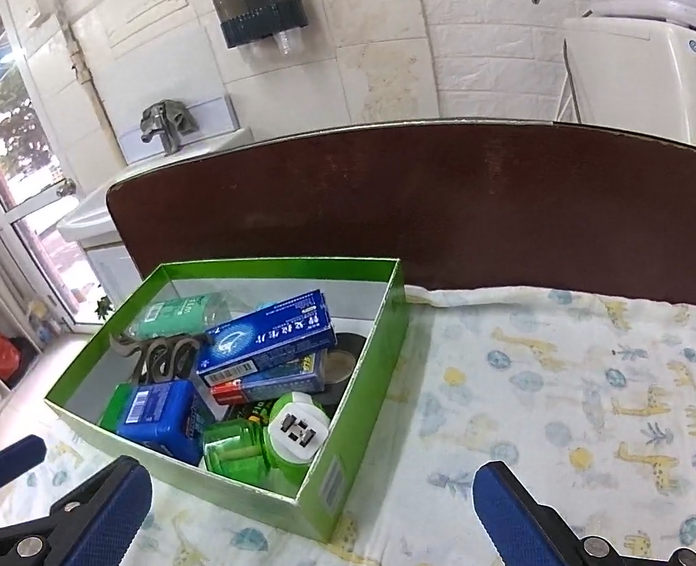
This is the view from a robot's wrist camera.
Q1. Tell which is farther away: the point at x=274, y=337 or the point at x=179, y=284.
A1. The point at x=179, y=284.

Q2. From the camera, how far is the point at x=289, y=265? (Unit: inches)
A2. 12.9 inches.

Q3. between the point at x=523, y=253 and the point at x=302, y=489 which is further from camera
A3. The point at x=523, y=253.

Q4. How far is the point at x=20, y=179 from where the picture was taken? (Unit: inches)
A4. 52.0 inches.

Q5. So how far away from us is the point at x=173, y=281 in this picture? (Unit: inches)
A5. 15.7 inches.

